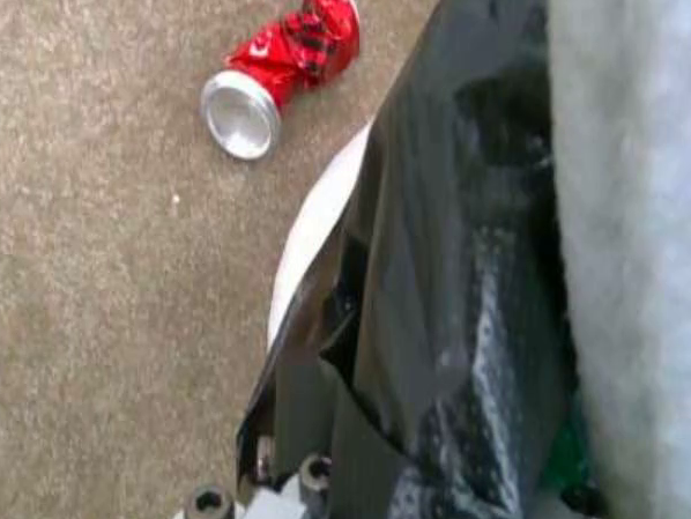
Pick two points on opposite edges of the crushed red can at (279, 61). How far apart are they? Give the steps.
Real size ≈ 5.3 cm
Opposite edges: (253, 36), (310, 90)
Size in pixels = sqrt((310 - 253)^2 + (90 - 36)^2) = 79 px
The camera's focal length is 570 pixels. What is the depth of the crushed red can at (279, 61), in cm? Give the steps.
Distance = focal length * real size / size in pixels = 570 * 5.3 / 79 = 38.2 cm
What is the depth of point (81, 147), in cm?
36.9
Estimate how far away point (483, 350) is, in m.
0.072
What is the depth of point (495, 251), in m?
0.072
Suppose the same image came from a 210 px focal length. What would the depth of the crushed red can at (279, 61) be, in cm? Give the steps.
Distance = focal length * real size / size in pixels = 210 * 5.3 / 79 = 14.1 cm
